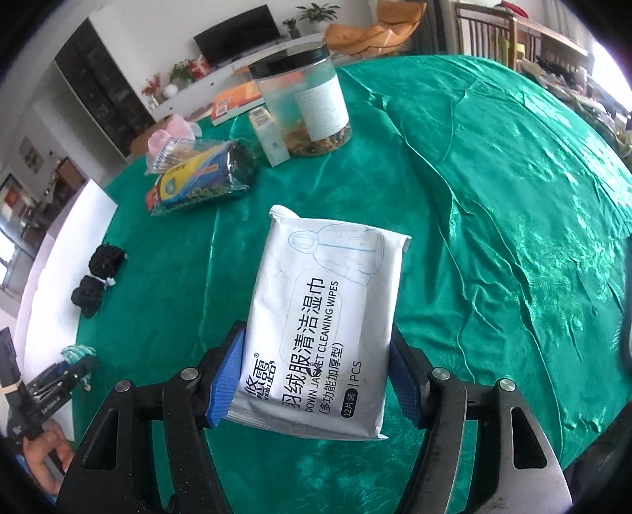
- small box position in the image: 271,136
- distance the spot at pixel 444,118 to the spot at pixel 307,280: 262 mm
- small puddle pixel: Not in view
- farther one between the spot at pixel 389,240 and the blue-yellow packaged roll: The blue-yellow packaged roll
- more distant: the spot at pixel 498,258 or the spot at pixel 486,382: The spot at pixel 498,258
